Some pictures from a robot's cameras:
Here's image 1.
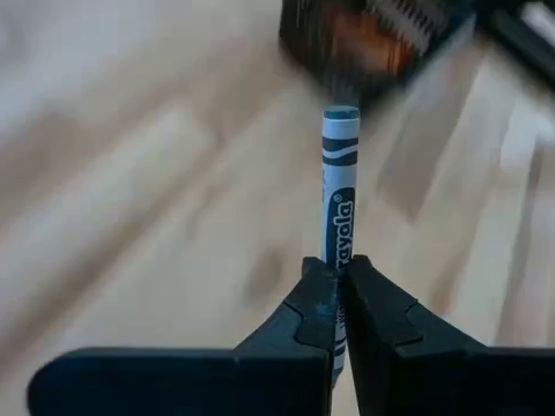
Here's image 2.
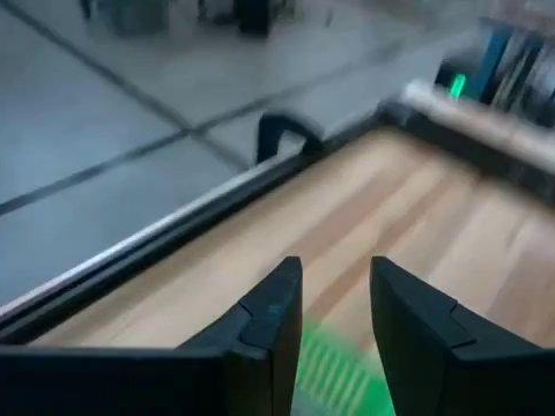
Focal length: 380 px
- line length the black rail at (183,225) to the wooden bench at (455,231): 282 millimeters
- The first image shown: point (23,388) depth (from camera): 156 millimeters
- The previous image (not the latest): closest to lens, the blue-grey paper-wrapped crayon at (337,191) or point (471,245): the blue-grey paper-wrapped crayon at (337,191)
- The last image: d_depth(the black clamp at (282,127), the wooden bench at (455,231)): 71 millimeters
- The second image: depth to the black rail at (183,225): 352 millimeters
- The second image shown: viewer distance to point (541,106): 1957 millimeters
